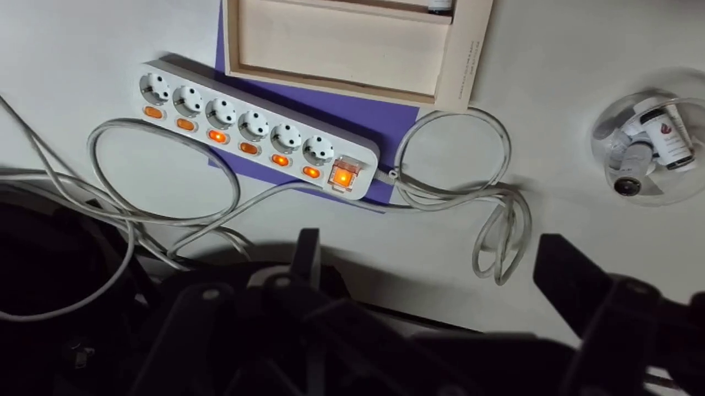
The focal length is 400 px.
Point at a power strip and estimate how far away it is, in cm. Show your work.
Pixel: (184, 102)
Endpoints: (134, 83), (373, 175)
Span in pixels = √((373 - 134)² + (175 - 83)²) = 256 px
Physical span ≈ 31.0 cm
Depth = focal length · physical span / span in pixels = 400 · 31.0 / 256 = 48.4 cm
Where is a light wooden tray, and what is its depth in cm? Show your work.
Pixel: (365, 48)
Endpoints: (225, 55), (479, 55)
Span in pixels = 479 - 225 = 254 px
Physical span ≈ 28.8 cm
Depth = focal length · physical span / span in pixels = 400 · 28.8 / 254 = 45.4 cm
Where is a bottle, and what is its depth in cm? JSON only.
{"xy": [672, 147], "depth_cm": 41.6}
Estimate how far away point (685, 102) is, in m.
0.44
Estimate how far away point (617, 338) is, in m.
0.09
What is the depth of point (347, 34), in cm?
46.5
